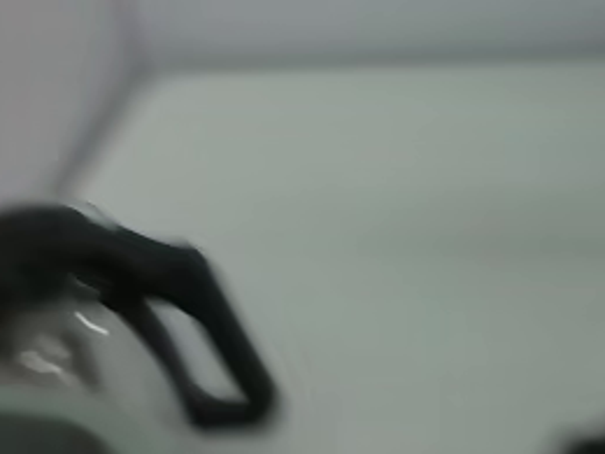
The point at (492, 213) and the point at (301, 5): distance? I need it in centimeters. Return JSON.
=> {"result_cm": 21.4}
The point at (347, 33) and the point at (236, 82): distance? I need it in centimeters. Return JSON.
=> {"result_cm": 8.3}
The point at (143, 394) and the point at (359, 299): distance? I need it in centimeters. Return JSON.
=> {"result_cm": 13.3}
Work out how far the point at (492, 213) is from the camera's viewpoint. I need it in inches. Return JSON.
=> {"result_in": 29.3}
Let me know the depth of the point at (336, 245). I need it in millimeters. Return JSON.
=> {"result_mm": 741}
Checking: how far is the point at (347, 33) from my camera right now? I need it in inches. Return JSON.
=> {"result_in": 34.9}
